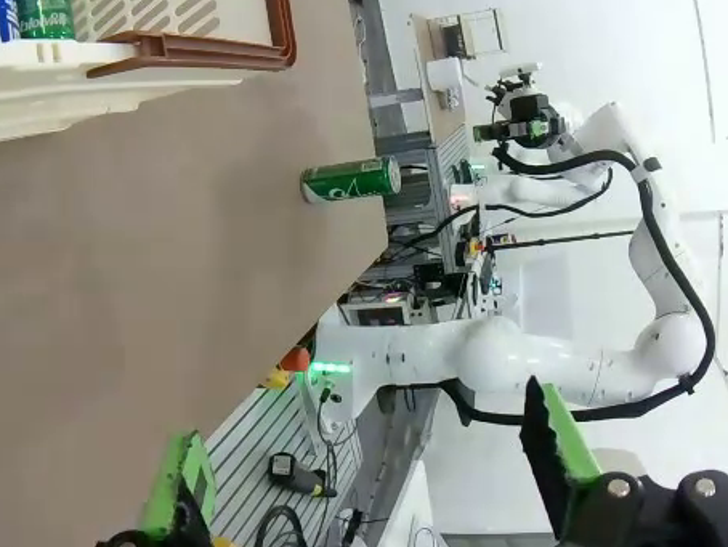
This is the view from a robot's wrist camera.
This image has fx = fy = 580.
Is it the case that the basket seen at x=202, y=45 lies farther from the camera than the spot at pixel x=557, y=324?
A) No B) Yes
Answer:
A)
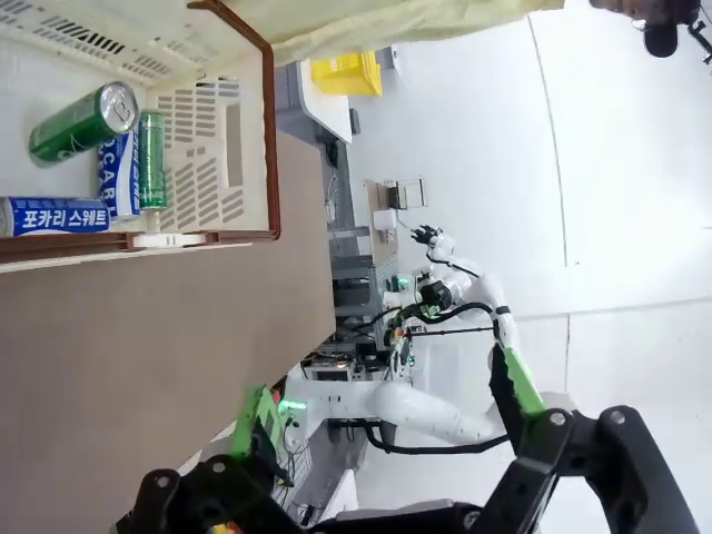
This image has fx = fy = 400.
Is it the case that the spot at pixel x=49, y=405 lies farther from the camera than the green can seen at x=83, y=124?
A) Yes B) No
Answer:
A)
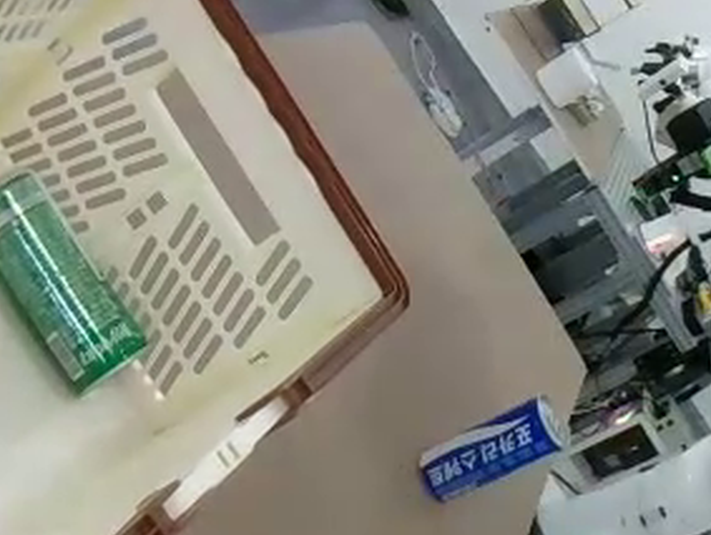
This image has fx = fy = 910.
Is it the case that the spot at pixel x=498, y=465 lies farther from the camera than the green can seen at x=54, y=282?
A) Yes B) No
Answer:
A)
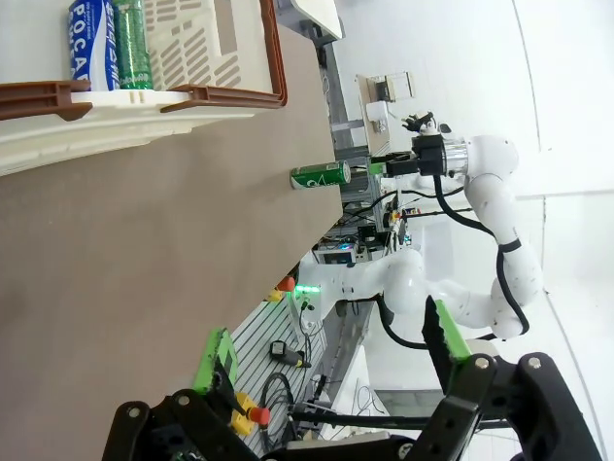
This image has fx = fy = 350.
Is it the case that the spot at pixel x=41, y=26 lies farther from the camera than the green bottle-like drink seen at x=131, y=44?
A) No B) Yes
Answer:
A)
